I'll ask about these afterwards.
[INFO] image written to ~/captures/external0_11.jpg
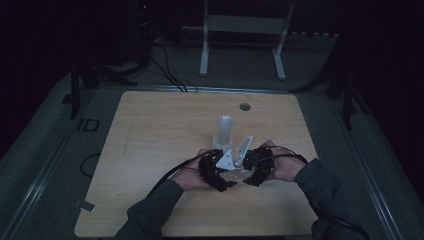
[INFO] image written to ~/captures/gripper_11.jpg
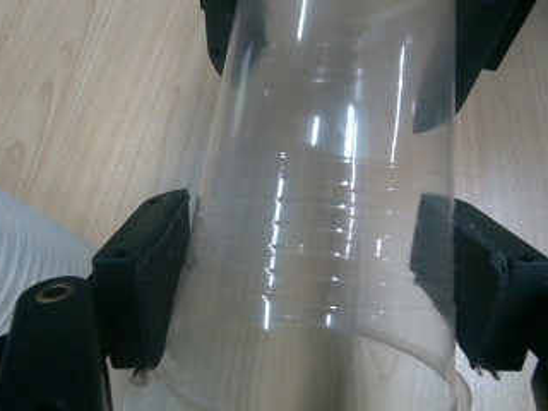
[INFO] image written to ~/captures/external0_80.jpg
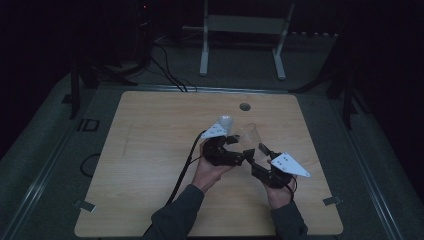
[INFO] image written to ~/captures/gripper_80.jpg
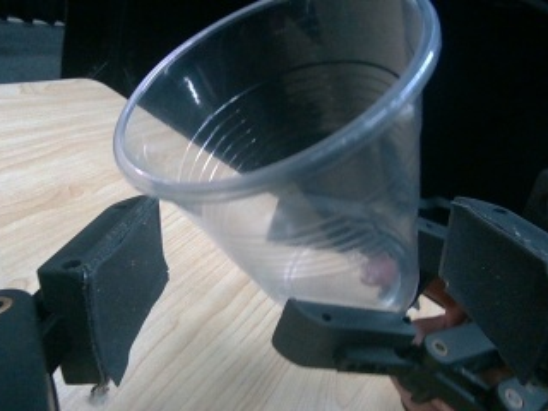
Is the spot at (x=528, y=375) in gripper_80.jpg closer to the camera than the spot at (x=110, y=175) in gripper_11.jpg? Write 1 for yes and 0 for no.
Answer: 1
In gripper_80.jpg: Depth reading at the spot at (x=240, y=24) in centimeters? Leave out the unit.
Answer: 10.5
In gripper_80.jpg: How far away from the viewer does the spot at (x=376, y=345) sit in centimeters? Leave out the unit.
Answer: 9.3
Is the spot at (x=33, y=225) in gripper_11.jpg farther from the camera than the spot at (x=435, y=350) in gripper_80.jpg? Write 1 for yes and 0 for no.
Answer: 1
